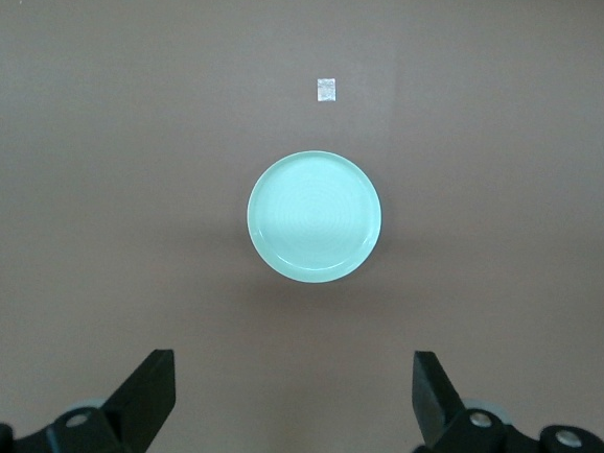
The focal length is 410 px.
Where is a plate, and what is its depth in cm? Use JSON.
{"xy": [314, 205], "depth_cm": 57.3}
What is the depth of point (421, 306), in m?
0.597
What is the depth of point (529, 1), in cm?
52.8
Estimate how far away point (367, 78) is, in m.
0.547
